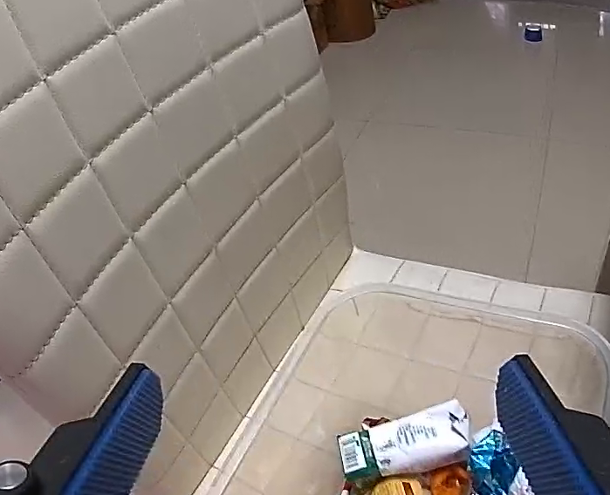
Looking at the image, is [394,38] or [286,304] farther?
[394,38]

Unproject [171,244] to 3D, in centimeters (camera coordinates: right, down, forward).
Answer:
(-9.9, -0.2, 39.2)

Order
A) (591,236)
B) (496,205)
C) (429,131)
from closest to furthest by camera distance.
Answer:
(591,236) < (496,205) < (429,131)

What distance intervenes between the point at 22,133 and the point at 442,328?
33.1 cm

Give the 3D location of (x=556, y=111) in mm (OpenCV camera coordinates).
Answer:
(812, -435, 1563)

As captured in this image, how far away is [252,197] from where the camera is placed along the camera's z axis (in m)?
0.46

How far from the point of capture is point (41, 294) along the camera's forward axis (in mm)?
294

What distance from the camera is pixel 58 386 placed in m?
0.31

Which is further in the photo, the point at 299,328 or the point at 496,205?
the point at 496,205

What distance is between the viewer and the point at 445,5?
2.33 metres

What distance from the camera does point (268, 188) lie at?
1.572 ft

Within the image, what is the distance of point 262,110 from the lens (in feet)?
1.45

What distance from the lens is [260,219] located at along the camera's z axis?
0.48 metres

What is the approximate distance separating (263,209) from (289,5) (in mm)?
183

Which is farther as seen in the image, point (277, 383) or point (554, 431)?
point (277, 383)

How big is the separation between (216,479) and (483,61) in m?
1.91

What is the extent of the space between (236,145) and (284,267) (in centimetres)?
15.2

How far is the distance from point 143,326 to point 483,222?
107.9cm

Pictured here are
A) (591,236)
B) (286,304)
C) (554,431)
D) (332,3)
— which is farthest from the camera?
(332,3)

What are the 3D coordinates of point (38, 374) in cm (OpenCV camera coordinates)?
(-16.5, 7.9, 29.7)

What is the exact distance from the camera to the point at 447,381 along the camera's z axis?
47.3cm

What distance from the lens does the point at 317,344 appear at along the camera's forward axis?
397 mm

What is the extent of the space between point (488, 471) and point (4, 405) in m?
1.23
